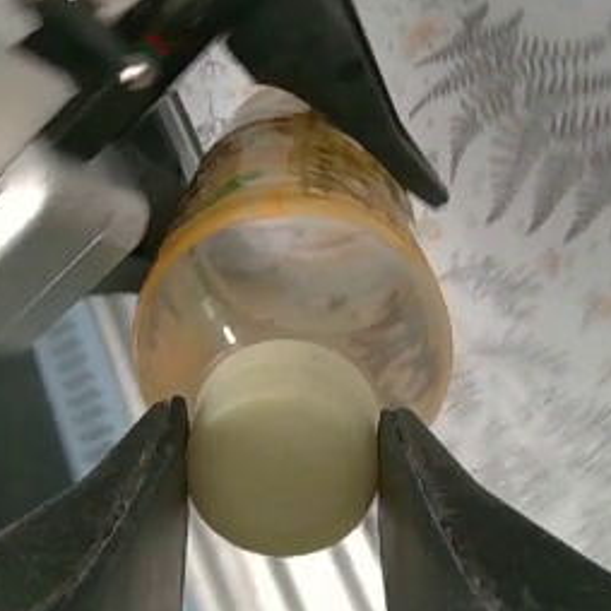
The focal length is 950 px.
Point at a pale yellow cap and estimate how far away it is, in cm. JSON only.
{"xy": [282, 446], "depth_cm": 13.8}
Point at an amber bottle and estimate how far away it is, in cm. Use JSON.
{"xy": [299, 277], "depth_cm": 17.0}
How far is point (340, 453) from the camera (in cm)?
13.9
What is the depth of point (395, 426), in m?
0.131
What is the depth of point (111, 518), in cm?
9.6
